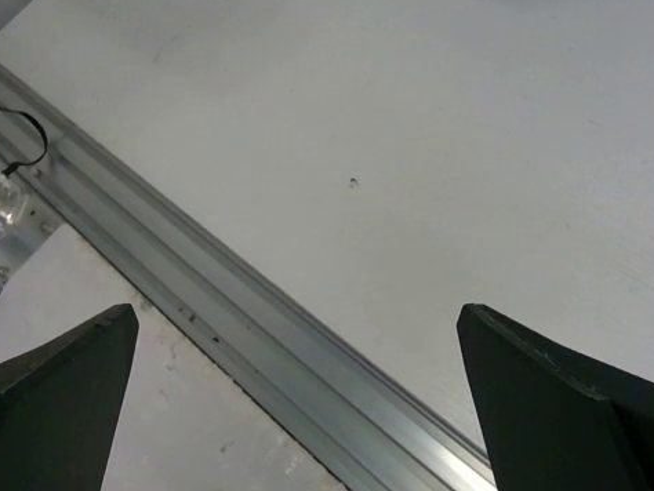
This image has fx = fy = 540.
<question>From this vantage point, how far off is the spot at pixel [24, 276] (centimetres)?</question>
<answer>I'd estimate 52.0 centimetres.</answer>
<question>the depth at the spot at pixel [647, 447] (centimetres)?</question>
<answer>The camera is 7.0 centimetres from the spot at pixel [647, 447].</answer>
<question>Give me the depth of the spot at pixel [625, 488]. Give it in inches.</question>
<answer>Depth: 3.0 inches.</answer>
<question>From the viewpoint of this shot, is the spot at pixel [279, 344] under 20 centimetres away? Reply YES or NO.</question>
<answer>NO</answer>
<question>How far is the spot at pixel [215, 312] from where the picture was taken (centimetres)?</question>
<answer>About 46.7 centimetres from the camera.</answer>
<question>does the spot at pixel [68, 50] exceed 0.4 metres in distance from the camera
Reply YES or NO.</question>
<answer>YES</answer>
